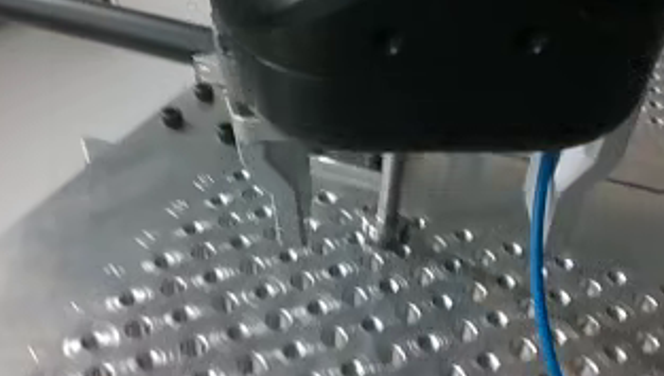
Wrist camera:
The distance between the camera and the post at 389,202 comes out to 10 inches.
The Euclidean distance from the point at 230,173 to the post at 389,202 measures 3 inches.
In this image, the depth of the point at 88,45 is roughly 77 inches.
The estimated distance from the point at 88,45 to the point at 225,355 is 76 inches.
